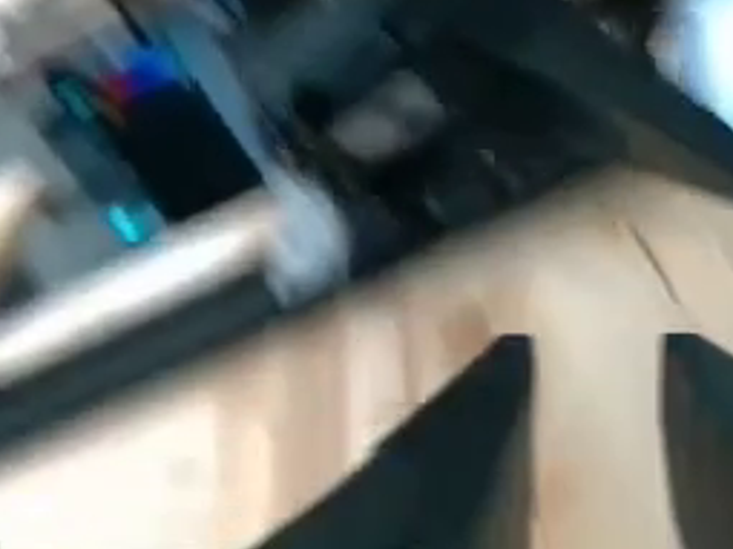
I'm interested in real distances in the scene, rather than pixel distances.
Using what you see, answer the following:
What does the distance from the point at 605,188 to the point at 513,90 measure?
38.2cm

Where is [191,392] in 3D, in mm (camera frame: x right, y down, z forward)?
(-106, 72, 613)

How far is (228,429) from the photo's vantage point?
56.4cm

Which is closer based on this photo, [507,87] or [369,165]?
[507,87]

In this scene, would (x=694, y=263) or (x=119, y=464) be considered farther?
(x=119, y=464)

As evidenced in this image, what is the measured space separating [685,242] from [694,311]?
56mm

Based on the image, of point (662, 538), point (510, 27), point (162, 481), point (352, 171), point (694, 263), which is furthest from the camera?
point (162, 481)

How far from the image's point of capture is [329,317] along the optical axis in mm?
599

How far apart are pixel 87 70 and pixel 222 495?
6.191ft

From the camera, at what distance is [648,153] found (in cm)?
17.5

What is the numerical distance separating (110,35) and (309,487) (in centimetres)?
163.6

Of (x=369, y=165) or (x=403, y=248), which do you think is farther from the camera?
(x=403, y=248)

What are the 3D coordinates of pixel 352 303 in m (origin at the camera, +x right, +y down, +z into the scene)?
(-0.007, 0.017, 0.599)

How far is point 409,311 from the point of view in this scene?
560 millimetres

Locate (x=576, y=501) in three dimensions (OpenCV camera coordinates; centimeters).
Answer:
(9.0, 9.7, 39.5)

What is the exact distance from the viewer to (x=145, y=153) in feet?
7.578

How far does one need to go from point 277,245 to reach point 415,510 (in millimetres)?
596

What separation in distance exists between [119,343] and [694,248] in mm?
401

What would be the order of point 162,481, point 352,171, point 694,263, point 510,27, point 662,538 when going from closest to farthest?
point 510,27
point 352,171
point 662,538
point 694,263
point 162,481

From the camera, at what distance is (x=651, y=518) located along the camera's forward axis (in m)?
0.369

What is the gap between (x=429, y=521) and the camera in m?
0.064

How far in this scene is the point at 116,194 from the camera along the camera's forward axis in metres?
2.388

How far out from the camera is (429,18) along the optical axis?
0.186 metres
